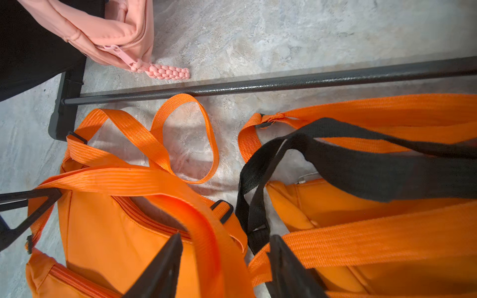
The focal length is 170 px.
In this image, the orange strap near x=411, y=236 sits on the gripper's right.
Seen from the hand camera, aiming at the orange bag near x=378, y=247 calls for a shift down.
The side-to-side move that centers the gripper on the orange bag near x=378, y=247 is 0.109 meters to the right.
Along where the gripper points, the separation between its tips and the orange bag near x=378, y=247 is 0.017 meters.
